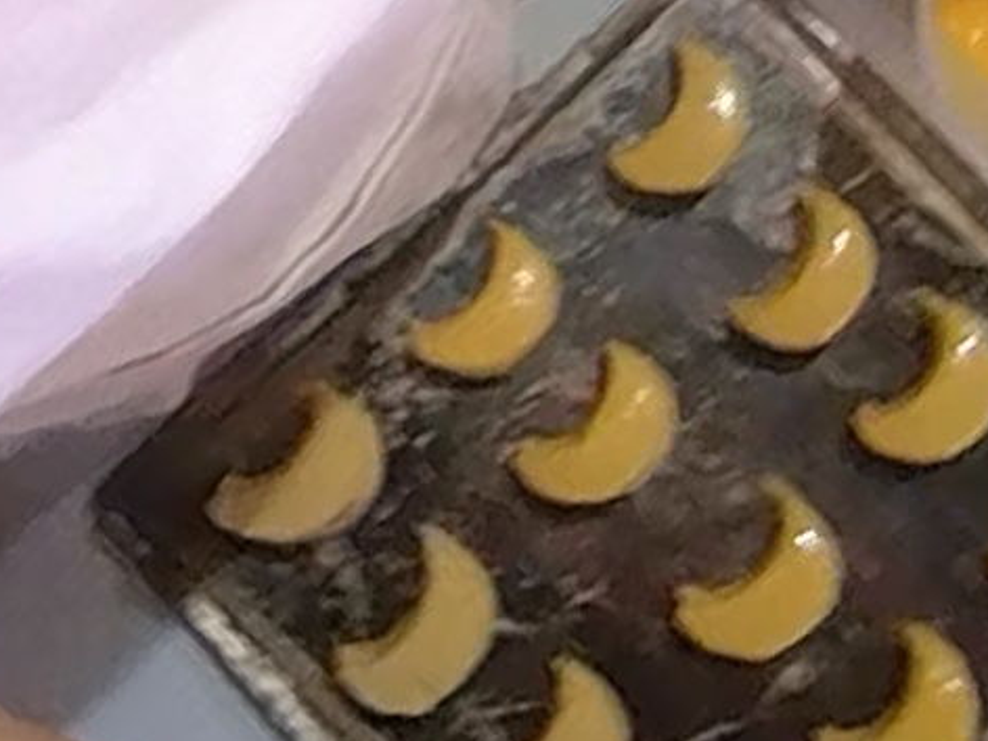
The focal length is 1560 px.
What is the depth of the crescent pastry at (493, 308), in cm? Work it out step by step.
Edges: (530, 238), (429, 366)
Real size ~ 6.0 cm
Size in the image = sqrt((530 - 429)**2 + (366 - 238)**2) = 163 px
Depth = focal length * real size / size in the image = 1560 * 6.0 / 163 = 57.4 cm
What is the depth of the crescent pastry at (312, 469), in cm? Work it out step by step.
Edges: (364, 403), (234, 536)
Real size ~ 6.9 cm
Size in the image = sqrt((364 - 234)**2 + (536 - 403)**2) = 186 px
Depth = focal length * real size / size in the image = 1560 * 6.9 / 186 = 57.9 cm
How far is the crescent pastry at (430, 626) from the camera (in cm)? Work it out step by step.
Edges: (475, 555), (366, 709)
Real size ~ 6.8 cm
Size in the image = sqrt((475 - 366)**2 + (709 - 555)**2) = 189 px
Depth = focal length * real size / size in the image = 1560 * 6.8 / 189 = 56.1 cm
